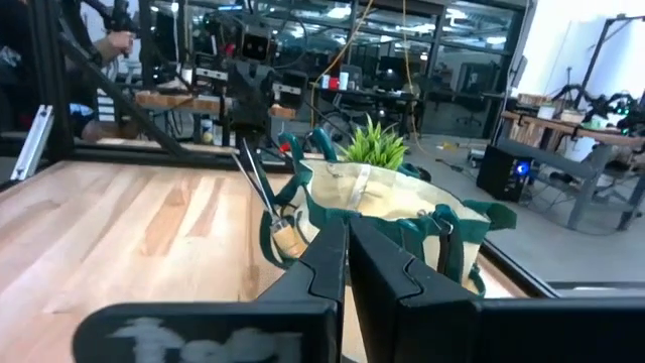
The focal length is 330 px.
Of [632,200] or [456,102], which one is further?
[456,102]

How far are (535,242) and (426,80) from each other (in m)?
2.980

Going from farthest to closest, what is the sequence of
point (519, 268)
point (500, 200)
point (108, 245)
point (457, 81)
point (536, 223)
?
point (457, 81)
point (500, 200)
point (536, 223)
point (519, 268)
point (108, 245)

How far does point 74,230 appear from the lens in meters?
0.418

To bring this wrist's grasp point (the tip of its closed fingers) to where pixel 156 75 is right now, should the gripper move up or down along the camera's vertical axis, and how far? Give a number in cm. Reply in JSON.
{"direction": "up", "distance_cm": 60.9}

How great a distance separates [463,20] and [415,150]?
1.972 meters

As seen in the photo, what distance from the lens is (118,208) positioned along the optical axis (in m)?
0.489

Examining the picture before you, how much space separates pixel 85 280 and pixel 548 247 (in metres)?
2.863

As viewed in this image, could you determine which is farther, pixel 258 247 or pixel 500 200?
pixel 500 200

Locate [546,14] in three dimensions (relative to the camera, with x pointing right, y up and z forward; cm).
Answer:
(282.6, 204.9, 404.7)

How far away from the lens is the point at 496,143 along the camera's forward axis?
3449 millimetres

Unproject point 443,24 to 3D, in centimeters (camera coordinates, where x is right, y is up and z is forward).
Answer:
(172.7, 215.7, 455.8)

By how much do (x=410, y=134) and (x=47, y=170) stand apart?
4723 millimetres

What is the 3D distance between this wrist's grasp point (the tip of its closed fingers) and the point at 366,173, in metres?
0.253

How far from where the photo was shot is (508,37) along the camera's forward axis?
4.744 m

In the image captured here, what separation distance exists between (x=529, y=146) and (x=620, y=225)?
1000 millimetres

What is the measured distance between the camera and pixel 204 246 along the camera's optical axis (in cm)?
42.6

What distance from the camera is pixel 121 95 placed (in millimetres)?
626

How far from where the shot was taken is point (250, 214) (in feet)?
1.734

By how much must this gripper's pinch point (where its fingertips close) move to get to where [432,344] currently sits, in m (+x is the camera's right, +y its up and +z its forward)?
(0.006, -0.006, -0.060)

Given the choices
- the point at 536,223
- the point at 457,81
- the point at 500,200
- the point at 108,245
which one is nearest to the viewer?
the point at 108,245

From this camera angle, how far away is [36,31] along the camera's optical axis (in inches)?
21.82

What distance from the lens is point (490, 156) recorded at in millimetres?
3352

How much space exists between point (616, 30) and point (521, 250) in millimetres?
2698

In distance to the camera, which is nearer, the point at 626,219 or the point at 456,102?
the point at 626,219

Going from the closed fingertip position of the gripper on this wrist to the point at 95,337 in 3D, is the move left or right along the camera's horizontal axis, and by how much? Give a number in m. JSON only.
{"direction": "left", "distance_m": 0.033}

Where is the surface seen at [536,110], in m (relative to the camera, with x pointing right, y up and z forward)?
(2.297, 0.725, 3.450)
